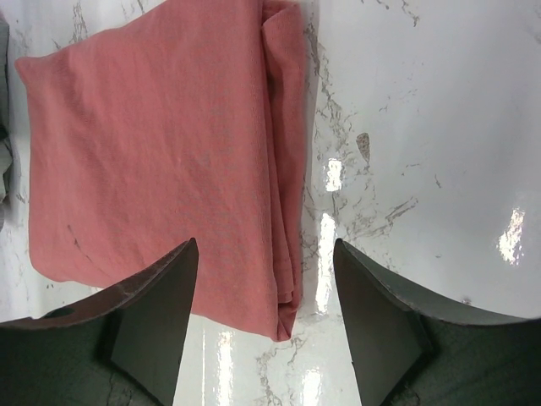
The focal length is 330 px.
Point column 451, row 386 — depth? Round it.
0.06 m
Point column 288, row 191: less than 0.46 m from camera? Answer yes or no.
yes
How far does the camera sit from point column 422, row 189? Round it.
0.17 m
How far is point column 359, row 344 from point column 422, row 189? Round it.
0.09 m
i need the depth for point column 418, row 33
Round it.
0.15 m
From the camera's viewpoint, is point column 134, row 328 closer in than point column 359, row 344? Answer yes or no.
yes
